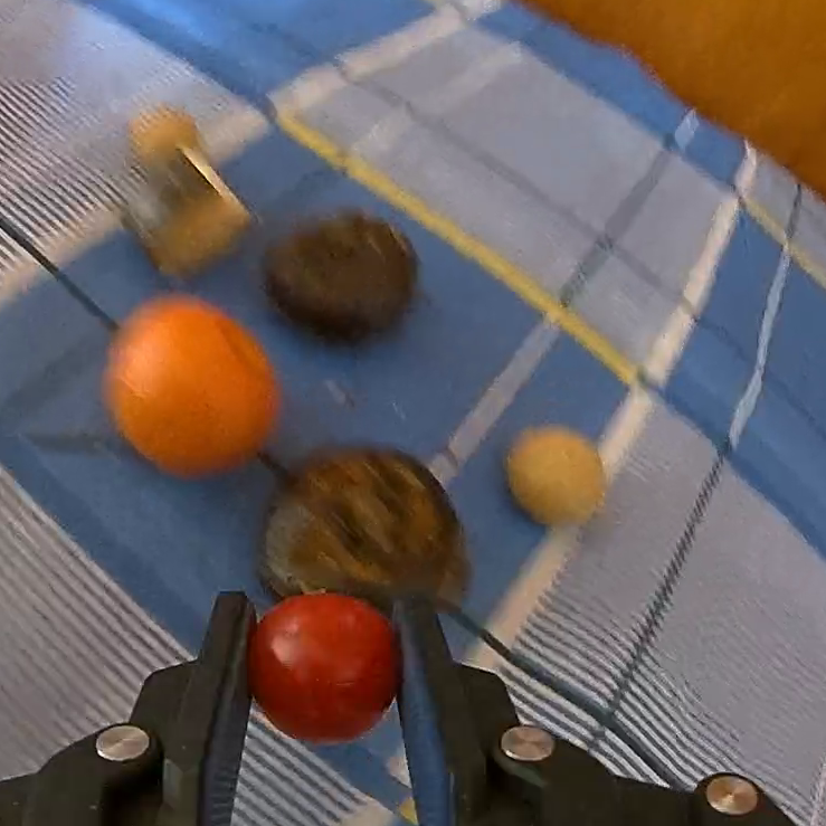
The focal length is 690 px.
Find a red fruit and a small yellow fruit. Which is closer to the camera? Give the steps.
Red fruit: pixel (326, 680), depth ≈ 10.1 cm
Small yellow fruit: pixel (552, 476), depth ≈ 18.7 cm
Depths: 10.1 < 18.7
Answer: red fruit
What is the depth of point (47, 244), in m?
0.205
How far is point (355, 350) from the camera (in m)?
0.211
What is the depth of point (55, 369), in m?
0.187
